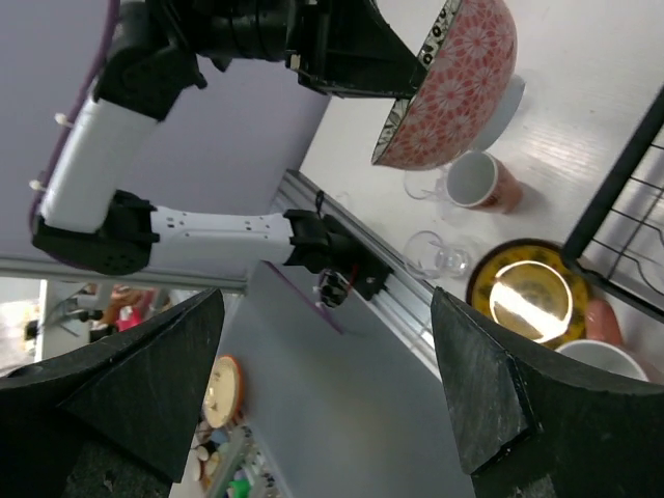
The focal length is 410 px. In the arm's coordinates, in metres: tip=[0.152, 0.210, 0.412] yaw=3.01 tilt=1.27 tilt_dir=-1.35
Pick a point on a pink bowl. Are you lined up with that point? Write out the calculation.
Pink bowl: at (469, 49)
Going straight down, the gripper lands at: (618, 326)
Error right in the image ≈ 0.034 m (as if seen from straight overhead; perspective puts the point's pixel left of the landing spot)
Error up in the image ≈ 0.116 m
Image right, in the arm's axes = (cos(yaw), sin(yaw)) = (cos(3.01), sin(3.01)) = (-0.991, 0.131)
Image up, in the arm's axes = (-sin(yaw), cos(yaw)) = (-0.131, -0.991)
Move = error right × image right + error up × image up = 0.034 × (-0.991, 0.131) + 0.116 × (-0.131, -0.991) = (-0.049, -0.111) m
Target = tip + move = (0.152, 0.210) + (-0.049, -0.111) = (0.103, 0.099) m
Length of the move = √((-0.049)² + (-0.111)²) = 0.121 m
Lined up (within 0.02 m)? 0.121 ≥ 0.02, so no
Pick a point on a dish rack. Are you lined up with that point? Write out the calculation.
Dish rack: at (614, 246)
Going straight down, the gripper lands at: (618, 326)
Error right in the image ≈ -0.006 m
Error up in the image ≈ 0.083 m
Image right, in the arm's axes = (cos(yaw), sin(yaw)) = (cos(3.01), sin(3.01)) = (-0.991, 0.131)
Image up, in the arm's axes = (-sin(yaw), cos(yaw)) = (-0.131, -0.991)
Move = error right × image right + error up × image up = -0.006 × (-0.991, 0.131) + 0.083 × (-0.131, -0.991) = (-0.005, -0.083) m
Target = tip + move = (0.152, 0.210) + (-0.005, -0.083) = (0.147, 0.127) m
Length of the move = √((-0.005)² + (-0.083)²) = 0.083 m
Lined up (within 0.02 m)? 0.083 ≥ 0.02, so no
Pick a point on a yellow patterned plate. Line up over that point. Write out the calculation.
Yellow patterned plate: at (522, 285)
Going straight down, the gripper lands at: (618, 326)
Error right in the image ≈ -0.111 m
Error up in the image ≈ 0.055 m
Image right, in the arm's axes = (cos(yaw), sin(yaw)) = (cos(3.01), sin(3.01)) = (-0.991, 0.131)
Image up, in the arm's axes = (-sin(yaw), cos(yaw)) = (-0.131, -0.991)
Move = error right × image right + error up × image up = -0.111 × (-0.991, 0.131) + 0.055 × (-0.131, -0.991) = (0.103, -0.069) m
Target = tip + move = (0.152, 0.210) + (0.103, -0.069) = (0.255, 0.141) m
Length of the move = √(0.103² + (-0.069)²) = 0.124 m
Lined up before the move (within 0.02 m)? 0.124 ≥ 0.02, so no
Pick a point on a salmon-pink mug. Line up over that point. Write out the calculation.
Salmon-pink mug: at (480, 184)
Going straight down, the gripper lands at: (618, 326)
Error right in the image ≈ -0.112 m
Error up in the image ≈ 0.166 m
Image right, in the arm's axes = (cos(yaw), sin(yaw)) = (cos(3.01), sin(3.01)) = (-0.991, 0.131)
Image up, in the arm's axes = (-sin(yaw), cos(yaw)) = (-0.131, -0.991)
Move = error right × image right + error up × image up = -0.112 × (-0.991, 0.131) + 0.166 × (-0.131, -0.991) = (0.089, -0.179) m
Target = tip + move = (0.152, 0.210) + (0.089, -0.179) = (0.241, 0.031) m
Length of the move = √(0.089² + (-0.179)²) = 0.200 m
Lined up before the move (within 0.02 m)? 0.200 ≥ 0.02, so no
